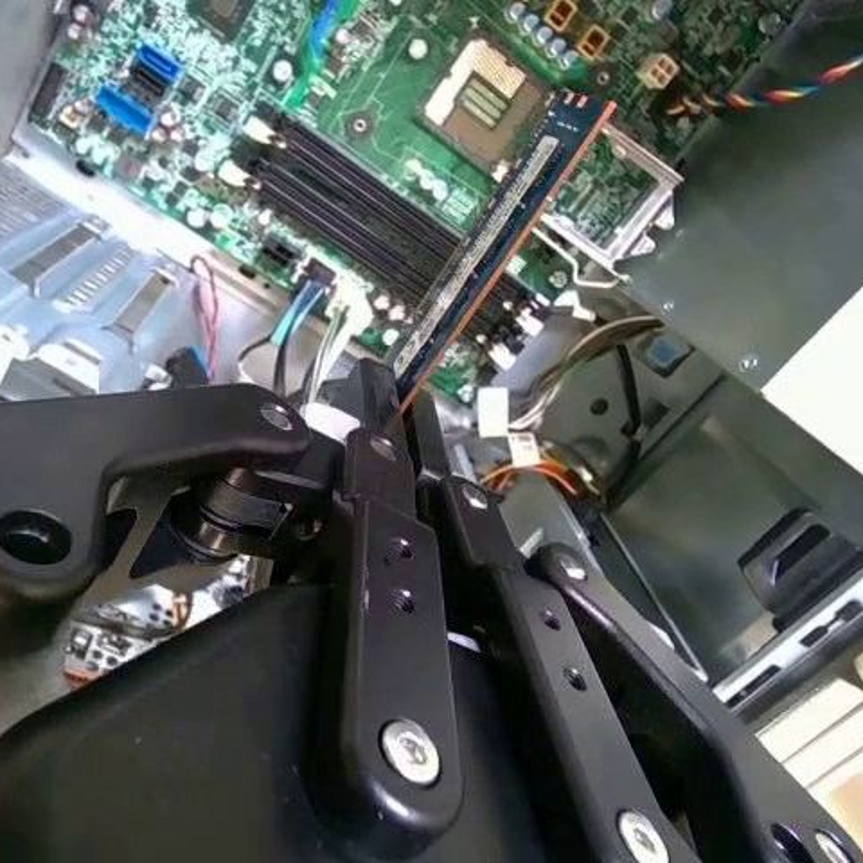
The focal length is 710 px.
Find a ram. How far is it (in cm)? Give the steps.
Position in the image: (502, 223)
Edge pixels: (396, 375), (587, 99)
Size in pixels = √((587 - 396)² + (375 - 99)²) = 336 px
Actual size ≈ 6.4 cm
Distance = focal length · actual size / size in pixels = 710 · 6.4 / 336 = 13.5 cm
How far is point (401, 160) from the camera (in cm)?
31.7
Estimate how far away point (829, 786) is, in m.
0.58
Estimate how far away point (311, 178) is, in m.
0.32
